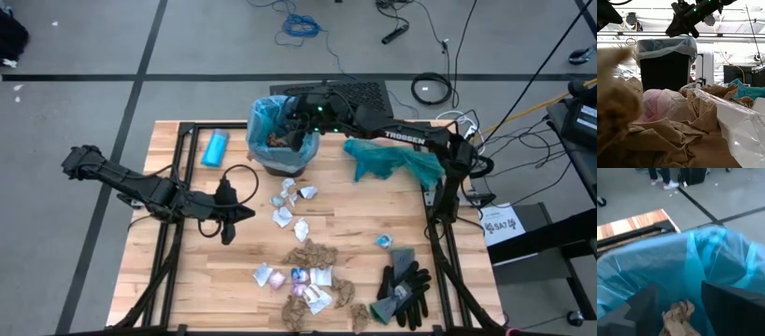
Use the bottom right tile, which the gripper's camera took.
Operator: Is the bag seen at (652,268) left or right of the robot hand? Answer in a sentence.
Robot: Horizontally, the bag seen at (652,268) is offset from the gripper to the left.
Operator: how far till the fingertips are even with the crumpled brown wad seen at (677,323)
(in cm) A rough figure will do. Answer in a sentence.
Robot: The gripper's remaining advance to be level with the crumpled brown wad seen at (677,323) is 9cm.
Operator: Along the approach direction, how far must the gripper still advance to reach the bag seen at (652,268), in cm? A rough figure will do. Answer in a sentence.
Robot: Ignoring sideways offset, the bag seen at (652,268) is ahead of the fingertips along the approach axis by 9cm.
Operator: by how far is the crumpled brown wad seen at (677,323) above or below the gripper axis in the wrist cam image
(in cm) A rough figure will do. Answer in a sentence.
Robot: In the gripper frame, the vertical correction needed to align with the crumpled brown wad seen at (677,323) is 11cm down.
